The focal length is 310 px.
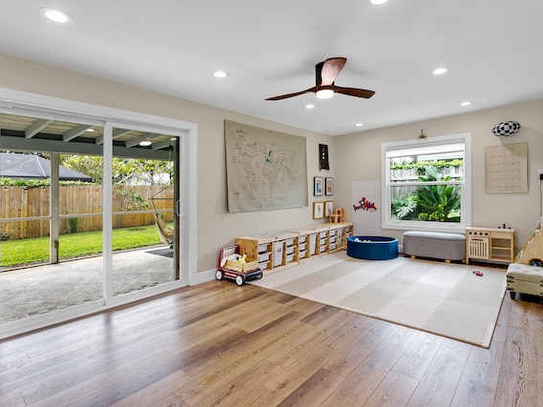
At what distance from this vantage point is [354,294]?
3.58 m

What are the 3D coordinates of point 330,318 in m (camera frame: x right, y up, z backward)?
(0.57, -1.11, -2.92)

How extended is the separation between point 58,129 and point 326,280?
354cm

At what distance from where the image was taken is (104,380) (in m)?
2.04

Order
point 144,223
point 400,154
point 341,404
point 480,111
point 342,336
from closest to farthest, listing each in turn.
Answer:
point 341,404, point 342,336, point 144,223, point 480,111, point 400,154

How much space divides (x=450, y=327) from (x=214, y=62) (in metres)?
3.27

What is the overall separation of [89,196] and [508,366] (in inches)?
158

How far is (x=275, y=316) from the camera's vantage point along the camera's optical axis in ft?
9.83

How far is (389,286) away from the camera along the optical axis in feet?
12.5

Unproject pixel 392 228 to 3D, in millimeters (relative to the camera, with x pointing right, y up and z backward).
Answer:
(2385, -488, -5945)

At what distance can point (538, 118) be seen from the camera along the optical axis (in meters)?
4.28

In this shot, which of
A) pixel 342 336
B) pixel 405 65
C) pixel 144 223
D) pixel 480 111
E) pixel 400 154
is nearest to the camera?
pixel 342 336

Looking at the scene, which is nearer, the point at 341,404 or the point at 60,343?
the point at 341,404

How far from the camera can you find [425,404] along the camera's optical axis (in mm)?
1711

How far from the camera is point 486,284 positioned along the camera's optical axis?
3.80 metres

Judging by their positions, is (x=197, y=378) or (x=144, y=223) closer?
(x=197, y=378)

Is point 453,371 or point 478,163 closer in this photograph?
point 453,371

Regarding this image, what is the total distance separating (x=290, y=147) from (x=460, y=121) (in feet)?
9.50

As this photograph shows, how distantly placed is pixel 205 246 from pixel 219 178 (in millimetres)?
981

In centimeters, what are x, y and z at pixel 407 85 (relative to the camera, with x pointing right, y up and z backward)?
(162, 140, -358)

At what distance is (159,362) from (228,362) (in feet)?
1.62

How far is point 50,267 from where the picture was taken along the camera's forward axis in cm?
328

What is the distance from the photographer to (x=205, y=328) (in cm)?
278
